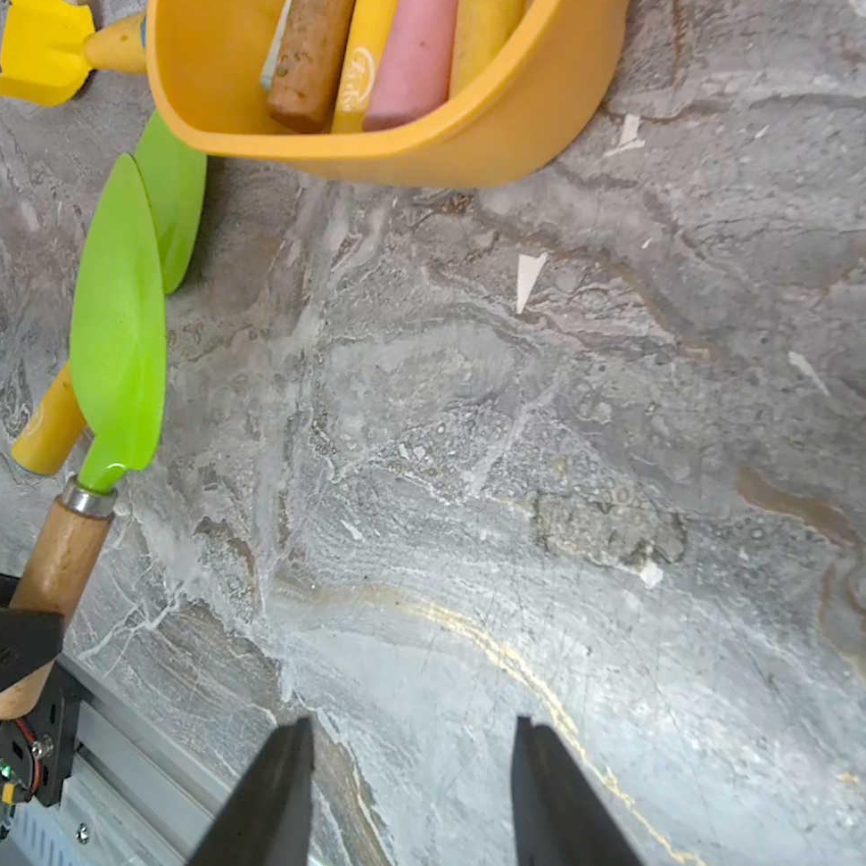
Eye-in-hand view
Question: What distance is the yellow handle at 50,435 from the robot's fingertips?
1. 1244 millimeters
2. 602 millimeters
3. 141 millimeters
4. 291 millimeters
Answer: 4. 291 millimeters

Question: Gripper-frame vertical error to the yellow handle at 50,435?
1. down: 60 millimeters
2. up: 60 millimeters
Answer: 1. down: 60 millimeters

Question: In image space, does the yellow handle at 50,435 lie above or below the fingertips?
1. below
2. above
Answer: 2. above

